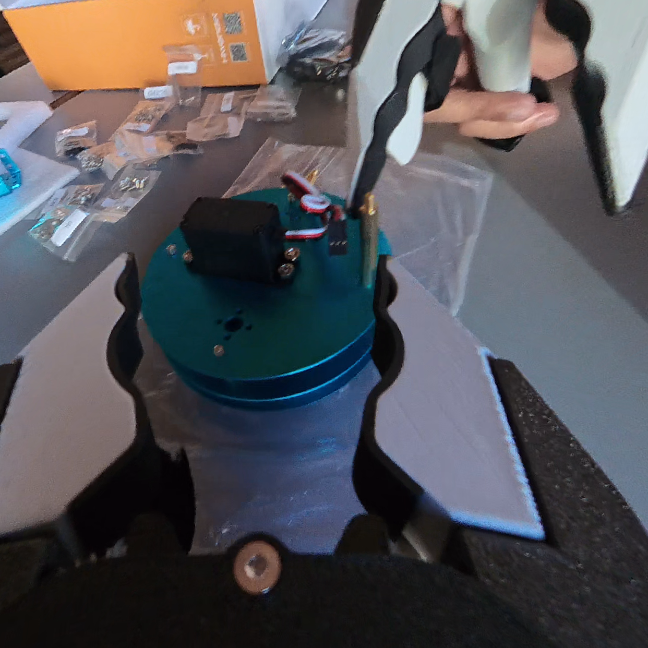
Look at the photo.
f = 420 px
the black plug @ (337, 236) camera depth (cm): 18.8
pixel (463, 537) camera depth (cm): 6.6
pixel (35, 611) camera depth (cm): 4.6
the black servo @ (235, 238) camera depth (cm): 16.9
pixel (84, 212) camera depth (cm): 28.0
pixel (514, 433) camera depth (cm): 8.0
